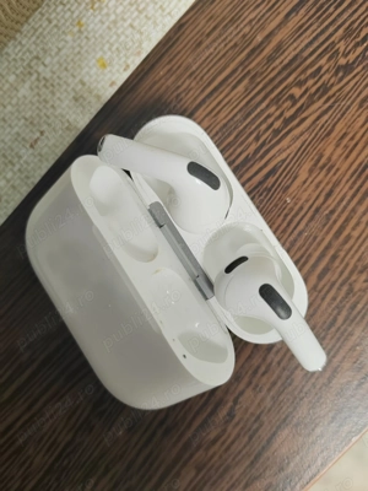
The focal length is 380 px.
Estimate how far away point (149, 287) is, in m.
0.08
